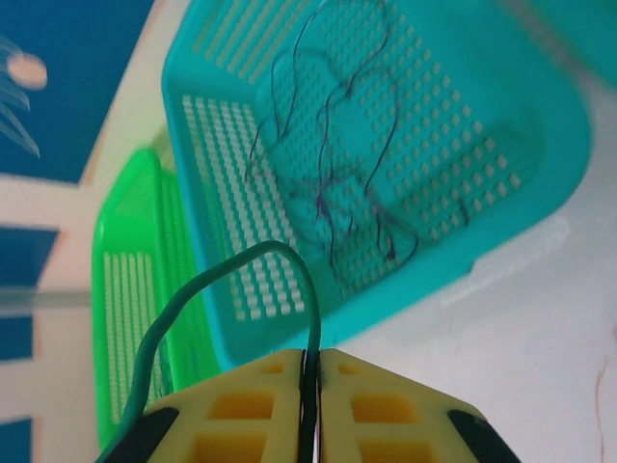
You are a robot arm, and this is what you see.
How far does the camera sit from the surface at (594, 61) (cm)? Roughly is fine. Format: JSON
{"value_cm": 12}
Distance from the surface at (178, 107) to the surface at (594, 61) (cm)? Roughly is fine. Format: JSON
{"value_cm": 36}
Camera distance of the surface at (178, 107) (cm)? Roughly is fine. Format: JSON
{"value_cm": 39}
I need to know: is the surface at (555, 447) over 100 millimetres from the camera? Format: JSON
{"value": true}
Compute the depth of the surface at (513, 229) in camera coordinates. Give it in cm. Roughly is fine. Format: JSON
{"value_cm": 14}
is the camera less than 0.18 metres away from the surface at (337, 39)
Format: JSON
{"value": false}
